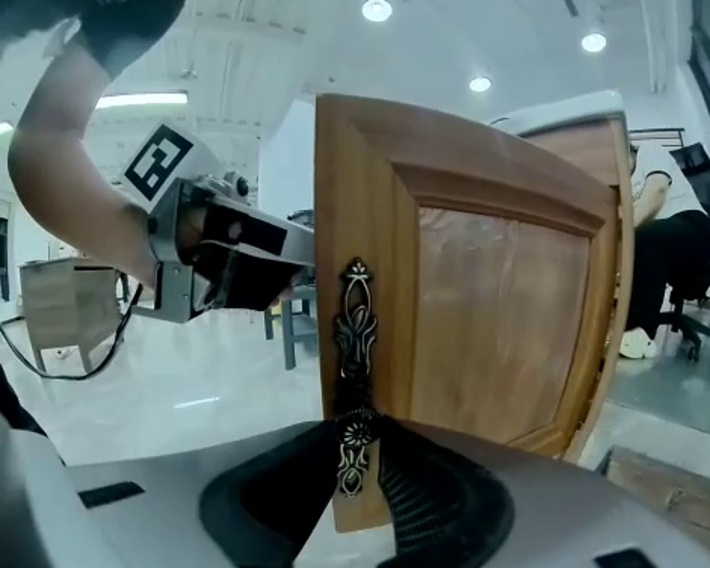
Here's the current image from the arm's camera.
Could you check which is nearer to the camera, pixel <179, 242> or pixel <317, 381>?
(a) pixel <179, 242>
(b) pixel <317, 381>
=> a
Tell me which of pixel <154, 250> and pixel <337, 284> sits nearer to the lens.
(a) pixel <337, 284>
(b) pixel <154, 250>
=> a
Give the depth of pixel <298, 337> relative to the camera.
(a) 102 in
(b) 49 in
(c) 24 in
=> b
how much farther is pixel <301, 138> compared to pixel <197, 123>
(a) 35 in
(b) 16 in
=> a
Calculate the distance from pixel <197, 123> to pixel <179, 242>.
(a) 40 in
(b) 80 in
(c) 158 in
=> c
What's the as-the-crow-flies distance from pixel <154, 250> to pixel <301, 138>?
(a) 165 in
(b) 351 in
(c) 240 in
(d) 511 in
=> a
